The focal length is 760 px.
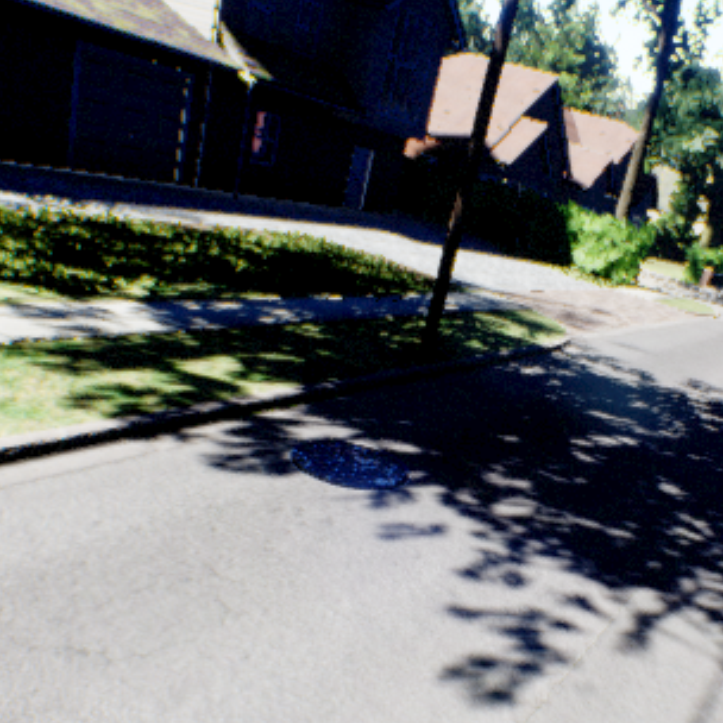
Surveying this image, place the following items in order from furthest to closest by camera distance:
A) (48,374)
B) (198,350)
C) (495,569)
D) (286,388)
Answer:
(198,350) > (286,388) > (48,374) > (495,569)

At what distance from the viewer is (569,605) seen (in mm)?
5713

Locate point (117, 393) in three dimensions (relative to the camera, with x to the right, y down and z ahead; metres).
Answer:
(-2.22, 0.37, 7.88)

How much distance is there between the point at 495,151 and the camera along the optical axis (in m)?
36.4

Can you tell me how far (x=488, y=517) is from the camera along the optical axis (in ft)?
23.0

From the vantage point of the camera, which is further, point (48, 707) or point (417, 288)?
point (417, 288)

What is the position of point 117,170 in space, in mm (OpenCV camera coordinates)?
(-6136, -4884, 22790)

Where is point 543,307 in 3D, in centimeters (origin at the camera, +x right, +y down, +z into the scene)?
(470, -132, 1916)

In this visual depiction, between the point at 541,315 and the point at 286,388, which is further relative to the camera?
the point at 541,315

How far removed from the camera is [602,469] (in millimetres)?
8867

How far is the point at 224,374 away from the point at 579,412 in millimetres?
5173

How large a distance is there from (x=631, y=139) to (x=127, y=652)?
172ft

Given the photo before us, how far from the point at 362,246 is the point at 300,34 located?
53.1 ft

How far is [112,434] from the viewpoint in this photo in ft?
23.4

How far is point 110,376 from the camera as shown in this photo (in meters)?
8.26

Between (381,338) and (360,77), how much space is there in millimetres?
17758

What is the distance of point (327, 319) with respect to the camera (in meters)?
12.6

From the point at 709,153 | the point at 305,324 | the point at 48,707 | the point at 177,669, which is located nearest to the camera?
the point at 48,707

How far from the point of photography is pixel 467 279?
2098cm

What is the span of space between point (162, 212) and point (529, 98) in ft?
81.6

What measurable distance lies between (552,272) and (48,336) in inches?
858

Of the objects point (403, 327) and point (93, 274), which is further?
point (403, 327)

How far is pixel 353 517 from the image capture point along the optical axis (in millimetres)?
6525
